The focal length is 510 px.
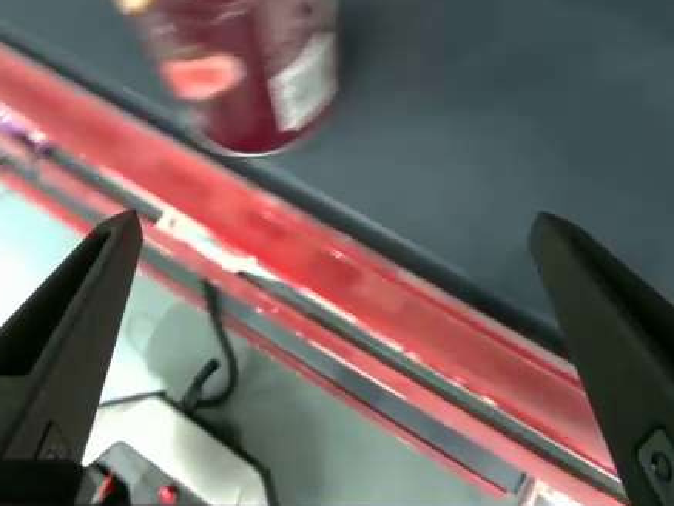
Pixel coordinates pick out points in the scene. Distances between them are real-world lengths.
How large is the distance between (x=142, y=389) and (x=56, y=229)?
0.423 meters

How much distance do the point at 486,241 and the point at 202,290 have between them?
2.959 ft

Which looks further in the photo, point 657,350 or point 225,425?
point 225,425

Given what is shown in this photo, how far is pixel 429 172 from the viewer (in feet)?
0.646

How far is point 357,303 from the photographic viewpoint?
0.666 ft

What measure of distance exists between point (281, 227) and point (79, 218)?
3.366 feet

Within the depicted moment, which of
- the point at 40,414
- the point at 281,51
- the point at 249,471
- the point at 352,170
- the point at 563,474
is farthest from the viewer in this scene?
the point at 249,471

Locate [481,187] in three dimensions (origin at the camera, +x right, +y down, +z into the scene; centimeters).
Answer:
(5.4, -2.5, 19.5)

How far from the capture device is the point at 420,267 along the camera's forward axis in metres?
0.187

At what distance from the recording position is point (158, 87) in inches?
8.37

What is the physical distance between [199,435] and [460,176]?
32.51 inches

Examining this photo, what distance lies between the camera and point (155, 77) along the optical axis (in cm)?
21.4

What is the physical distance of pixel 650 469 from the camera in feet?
0.274

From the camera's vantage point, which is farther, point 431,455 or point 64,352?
point 431,455

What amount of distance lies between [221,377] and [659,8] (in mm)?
948

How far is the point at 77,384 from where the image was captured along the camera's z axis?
8.4 centimetres

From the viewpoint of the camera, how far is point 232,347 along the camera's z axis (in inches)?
40.59

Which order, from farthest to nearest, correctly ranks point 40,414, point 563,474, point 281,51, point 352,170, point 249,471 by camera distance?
point 249,471
point 563,474
point 352,170
point 281,51
point 40,414

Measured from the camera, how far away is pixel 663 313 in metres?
0.092

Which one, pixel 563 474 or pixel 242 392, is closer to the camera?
pixel 563 474

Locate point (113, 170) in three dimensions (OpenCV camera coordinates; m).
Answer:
(-0.105, -0.039, 0.230)

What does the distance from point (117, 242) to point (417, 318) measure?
0.120 m

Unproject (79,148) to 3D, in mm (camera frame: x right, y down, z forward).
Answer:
(-124, -50, 234)
